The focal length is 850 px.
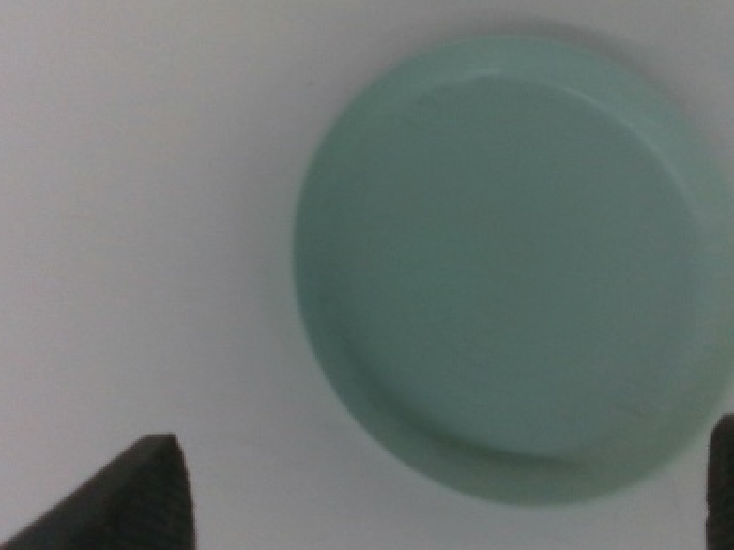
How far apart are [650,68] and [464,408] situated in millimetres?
182

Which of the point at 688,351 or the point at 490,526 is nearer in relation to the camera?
the point at 490,526

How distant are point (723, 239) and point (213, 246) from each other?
21.8 centimetres

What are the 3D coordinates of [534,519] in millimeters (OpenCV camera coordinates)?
(65, 96, 330)

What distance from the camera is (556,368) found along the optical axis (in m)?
0.344

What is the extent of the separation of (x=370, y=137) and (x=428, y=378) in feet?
0.333

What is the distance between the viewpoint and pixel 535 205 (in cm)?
35.9

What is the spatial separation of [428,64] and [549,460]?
0.174 meters

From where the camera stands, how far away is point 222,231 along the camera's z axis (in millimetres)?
339

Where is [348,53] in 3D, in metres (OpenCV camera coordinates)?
(-0.008, -0.095, 0.364)

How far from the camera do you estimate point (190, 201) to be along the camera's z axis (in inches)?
13.36

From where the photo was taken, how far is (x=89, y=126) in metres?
0.341

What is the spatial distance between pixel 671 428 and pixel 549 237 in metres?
0.093

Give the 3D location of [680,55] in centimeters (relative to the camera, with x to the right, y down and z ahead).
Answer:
(14.7, -10.3, 38.9)

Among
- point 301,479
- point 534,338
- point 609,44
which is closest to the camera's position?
point 301,479

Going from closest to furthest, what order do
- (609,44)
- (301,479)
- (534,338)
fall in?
(301,479)
(534,338)
(609,44)

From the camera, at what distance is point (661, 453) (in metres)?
0.338

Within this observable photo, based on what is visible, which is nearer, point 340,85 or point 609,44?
point 340,85

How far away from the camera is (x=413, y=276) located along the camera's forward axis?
0.344m

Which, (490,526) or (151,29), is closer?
(490,526)

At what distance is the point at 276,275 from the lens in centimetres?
33.8

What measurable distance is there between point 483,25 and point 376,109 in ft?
0.222

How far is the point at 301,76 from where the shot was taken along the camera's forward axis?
358mm
